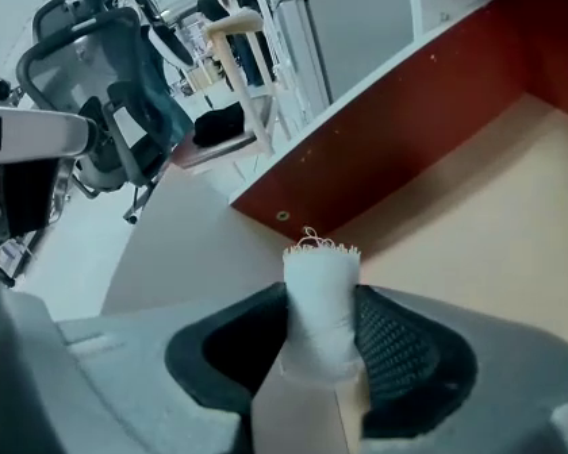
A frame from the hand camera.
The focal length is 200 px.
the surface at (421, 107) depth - 11 cm
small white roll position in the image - (321, 296)
